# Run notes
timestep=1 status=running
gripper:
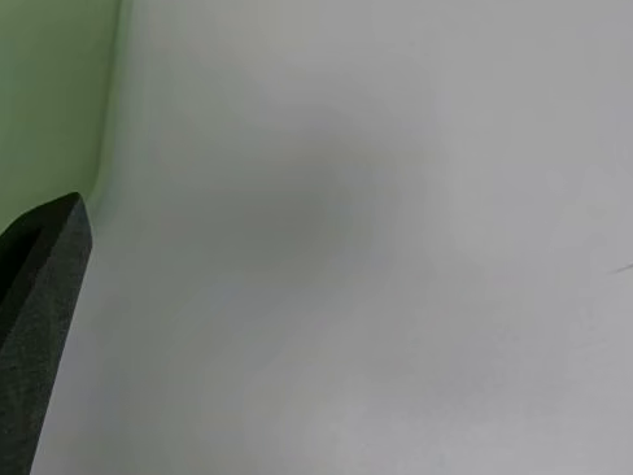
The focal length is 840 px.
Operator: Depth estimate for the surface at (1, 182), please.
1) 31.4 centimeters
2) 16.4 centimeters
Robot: 1)
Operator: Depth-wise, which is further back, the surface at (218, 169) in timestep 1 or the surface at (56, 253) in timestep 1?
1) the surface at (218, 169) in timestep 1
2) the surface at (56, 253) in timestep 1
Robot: 1)
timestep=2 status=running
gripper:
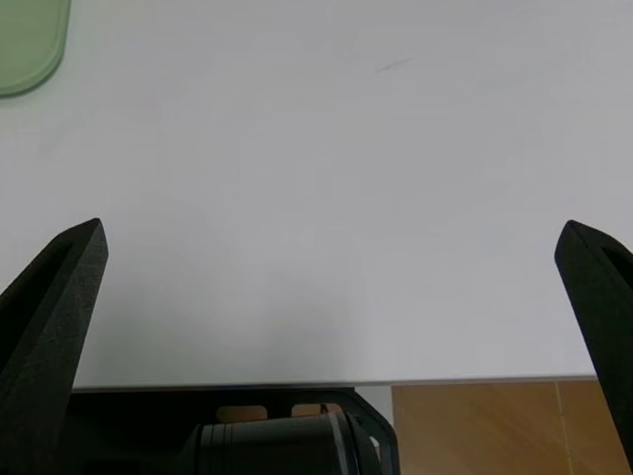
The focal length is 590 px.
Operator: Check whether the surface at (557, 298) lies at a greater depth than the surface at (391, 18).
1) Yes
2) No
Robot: 2)
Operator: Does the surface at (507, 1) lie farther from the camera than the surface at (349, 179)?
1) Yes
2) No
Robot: 1)
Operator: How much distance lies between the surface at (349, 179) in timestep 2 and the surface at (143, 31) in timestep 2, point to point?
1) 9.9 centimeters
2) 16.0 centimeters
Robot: 2)
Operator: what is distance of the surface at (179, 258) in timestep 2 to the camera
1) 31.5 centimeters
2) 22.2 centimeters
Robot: 1)
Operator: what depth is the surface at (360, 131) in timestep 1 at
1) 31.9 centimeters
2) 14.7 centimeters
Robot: 1)
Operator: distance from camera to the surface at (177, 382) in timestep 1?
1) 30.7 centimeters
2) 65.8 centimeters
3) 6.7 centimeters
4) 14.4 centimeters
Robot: 1)
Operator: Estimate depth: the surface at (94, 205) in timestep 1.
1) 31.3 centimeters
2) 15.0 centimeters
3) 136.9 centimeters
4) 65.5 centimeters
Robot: 1)
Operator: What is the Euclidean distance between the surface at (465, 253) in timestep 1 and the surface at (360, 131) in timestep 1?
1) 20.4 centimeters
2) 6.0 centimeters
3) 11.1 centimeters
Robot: 2)
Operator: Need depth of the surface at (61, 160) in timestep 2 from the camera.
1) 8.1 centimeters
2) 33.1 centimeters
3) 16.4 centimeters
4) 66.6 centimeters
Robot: 2)
